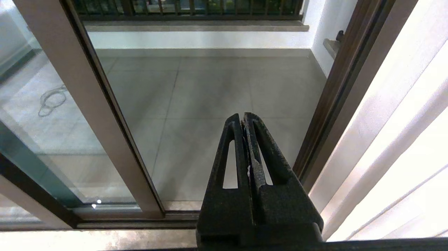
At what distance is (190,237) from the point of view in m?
1.078
